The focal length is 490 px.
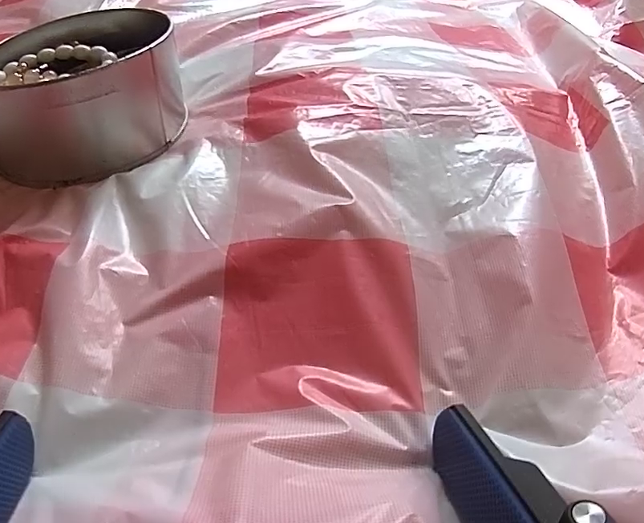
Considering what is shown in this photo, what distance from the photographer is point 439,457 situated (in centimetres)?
10.7

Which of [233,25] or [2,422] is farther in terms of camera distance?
[233,25]

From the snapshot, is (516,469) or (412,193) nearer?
(516,469)

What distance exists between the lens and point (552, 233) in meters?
0.157

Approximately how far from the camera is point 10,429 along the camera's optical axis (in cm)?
8.7

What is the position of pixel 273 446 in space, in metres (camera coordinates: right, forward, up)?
(-0.010, 0.110, -0.043)

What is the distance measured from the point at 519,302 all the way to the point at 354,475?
71 mm

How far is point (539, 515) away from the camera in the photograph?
2.86 inches

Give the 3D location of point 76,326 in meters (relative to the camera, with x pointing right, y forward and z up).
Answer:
(-0.070, 0.128, -0.019)

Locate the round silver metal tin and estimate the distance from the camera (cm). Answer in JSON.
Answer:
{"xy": [80, 107], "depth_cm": 16.4}

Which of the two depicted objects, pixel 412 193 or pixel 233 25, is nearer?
pixel 412 193

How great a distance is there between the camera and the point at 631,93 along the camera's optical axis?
0.622 feet

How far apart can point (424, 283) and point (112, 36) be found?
203 mm

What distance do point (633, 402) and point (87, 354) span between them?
151mm

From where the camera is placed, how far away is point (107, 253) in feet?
0.487

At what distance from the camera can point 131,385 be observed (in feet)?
0.388

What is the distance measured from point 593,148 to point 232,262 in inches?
6.25

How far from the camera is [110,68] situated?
0.163 meters

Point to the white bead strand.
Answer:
(54, 59)
